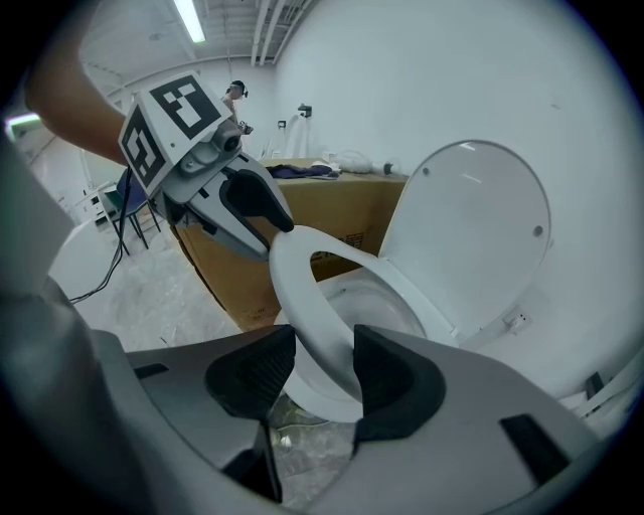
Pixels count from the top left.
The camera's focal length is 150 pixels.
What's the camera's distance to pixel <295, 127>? 42.2 in
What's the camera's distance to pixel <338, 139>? 36.2 in
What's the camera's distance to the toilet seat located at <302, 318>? 4.2 in
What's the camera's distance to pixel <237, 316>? 21.9 in
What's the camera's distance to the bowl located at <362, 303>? 19.9 in
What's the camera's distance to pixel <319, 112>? 40.5 in
